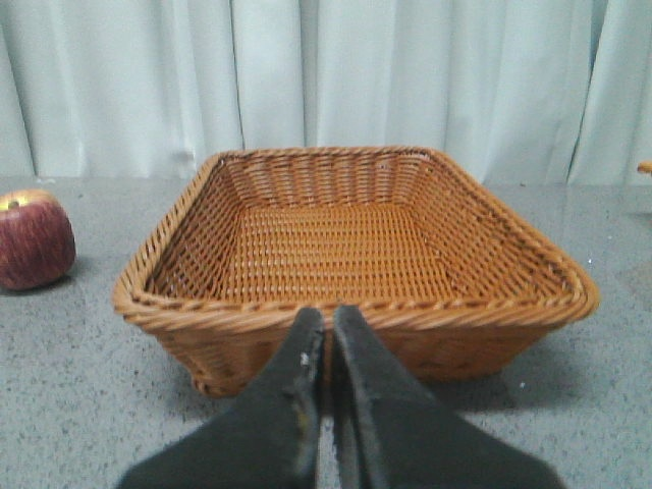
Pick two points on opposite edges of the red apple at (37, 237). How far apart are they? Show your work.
Real size ≈ 7.2 cm
Edge pixels: (37, 189), (37, 285)
Size in the image = 285 - 189 = 96 px
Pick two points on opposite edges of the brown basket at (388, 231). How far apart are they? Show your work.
Real size ≈ 24.3 cm
Edge pixels: (117, 281), (560, 250)
Size in the image = √((560 - 117)² + (281 - 250)²) = 444 px
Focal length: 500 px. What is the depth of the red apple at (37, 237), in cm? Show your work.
Depth = focal length × real size / size in the image = 500 × 7.2 / 96 = 37.5 cm
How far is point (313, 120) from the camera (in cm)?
65.2
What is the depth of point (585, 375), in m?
0.293
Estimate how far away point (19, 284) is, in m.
0.367
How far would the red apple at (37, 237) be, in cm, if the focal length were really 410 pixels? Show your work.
Depth = focal length × real size / size in the image = 410 × 7.2 / 96 = 30.8 cm
